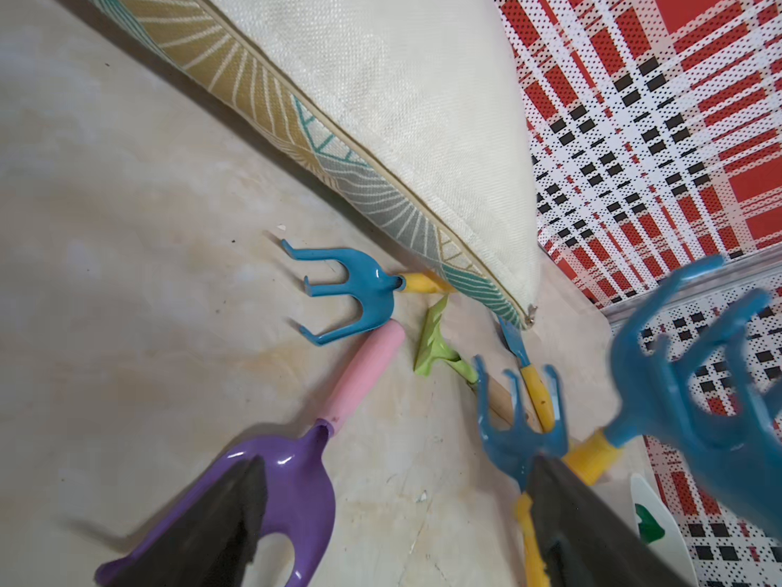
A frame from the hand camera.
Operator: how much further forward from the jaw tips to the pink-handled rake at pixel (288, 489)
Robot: 2.5 inches
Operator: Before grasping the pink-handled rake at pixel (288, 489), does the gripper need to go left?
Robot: Yes
